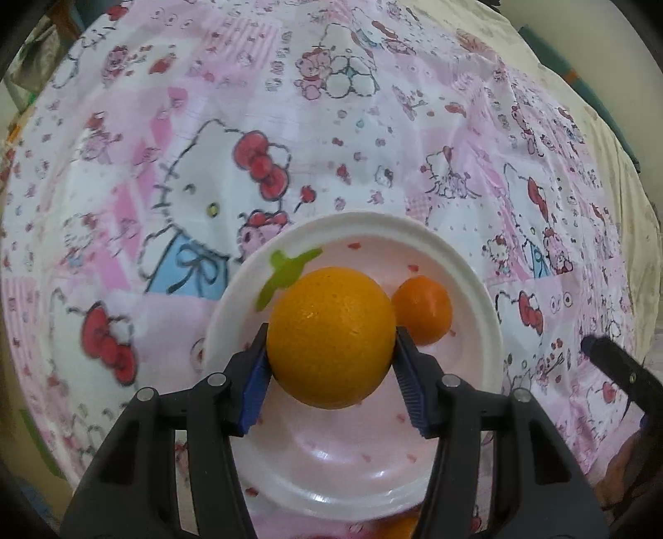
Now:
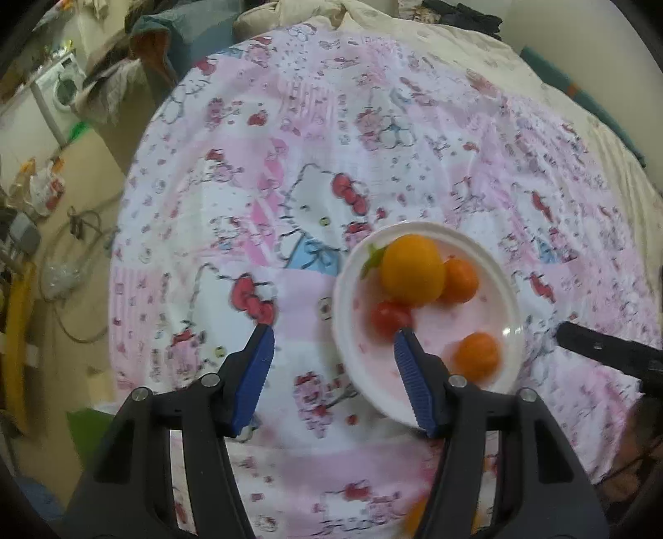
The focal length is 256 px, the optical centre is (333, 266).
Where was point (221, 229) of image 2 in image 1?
[73, 234]
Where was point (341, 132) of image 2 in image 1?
[272, 75]
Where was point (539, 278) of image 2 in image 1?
[529, 300]
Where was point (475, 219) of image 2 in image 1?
[453, 209]
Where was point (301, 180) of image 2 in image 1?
[194, 145]
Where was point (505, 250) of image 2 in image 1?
[491, 258]
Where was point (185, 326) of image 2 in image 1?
[52, 368]
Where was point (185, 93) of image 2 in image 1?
[83, 47]
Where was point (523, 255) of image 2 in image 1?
[513, 267]
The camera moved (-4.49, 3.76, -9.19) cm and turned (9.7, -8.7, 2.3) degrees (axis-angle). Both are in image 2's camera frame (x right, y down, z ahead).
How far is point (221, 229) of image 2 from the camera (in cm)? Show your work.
Same point in image 1: (73, 234)
Lens distortion: too large to triangulate
Depth ~ 21.0 cm
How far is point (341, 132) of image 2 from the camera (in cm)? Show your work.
Same point in image 1: (272, 75)
Lens distortion: too large to triangulate
Depth ~ 31.9 cm
